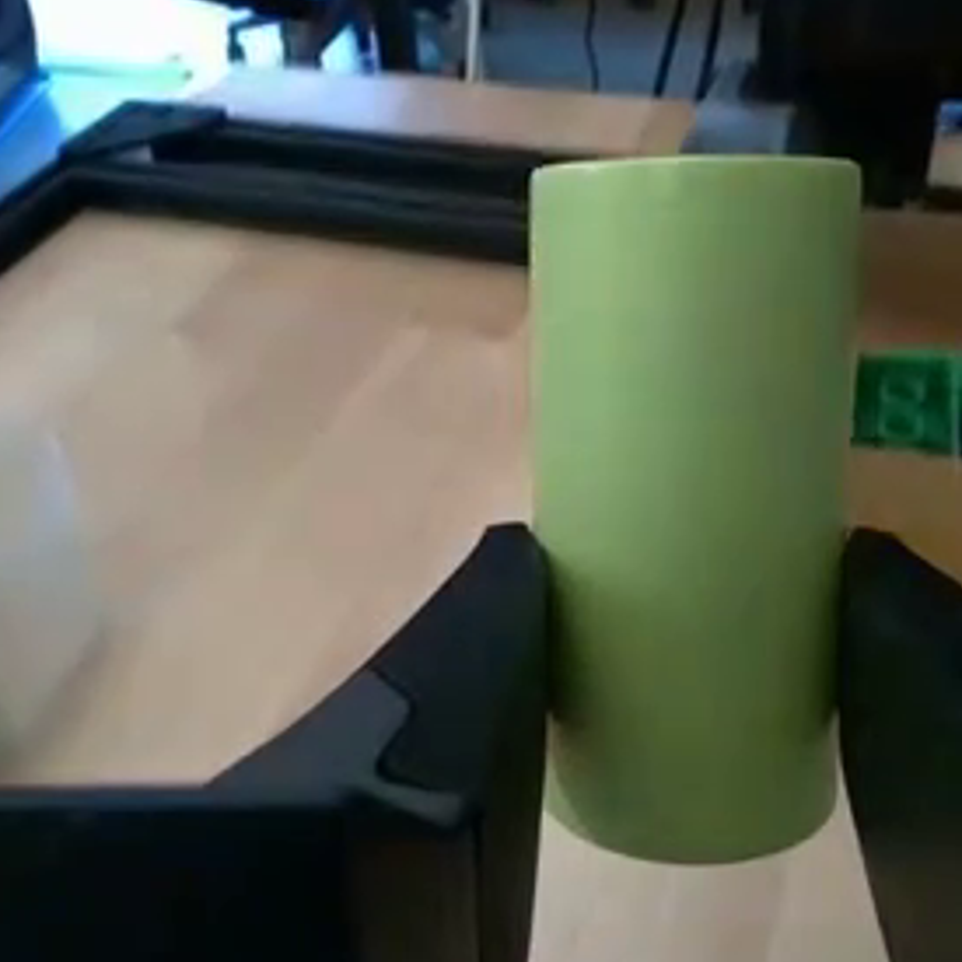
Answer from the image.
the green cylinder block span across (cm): 2.7
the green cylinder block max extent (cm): 6.1
